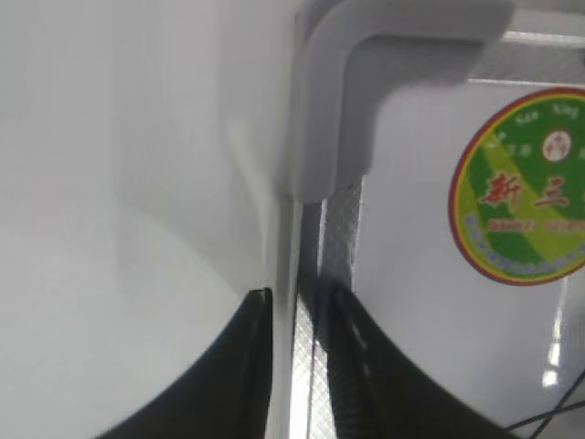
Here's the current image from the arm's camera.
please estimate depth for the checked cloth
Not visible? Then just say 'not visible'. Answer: not visible
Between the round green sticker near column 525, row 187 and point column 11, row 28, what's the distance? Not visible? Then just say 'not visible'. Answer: 5.2 in
